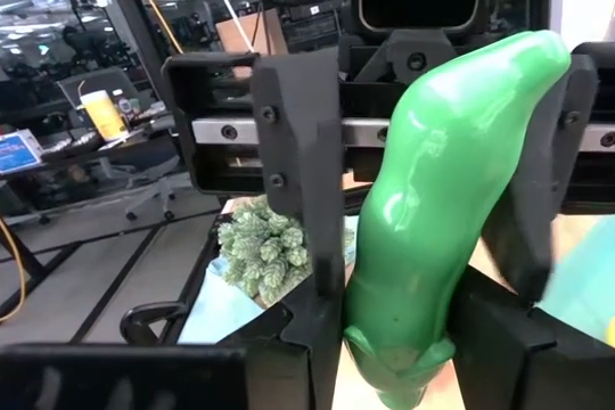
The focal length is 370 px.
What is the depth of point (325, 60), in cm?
11.5
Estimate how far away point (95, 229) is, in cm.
277.0
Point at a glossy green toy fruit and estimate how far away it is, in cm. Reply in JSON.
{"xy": [461, 115], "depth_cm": 6.9}
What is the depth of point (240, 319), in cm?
41.8
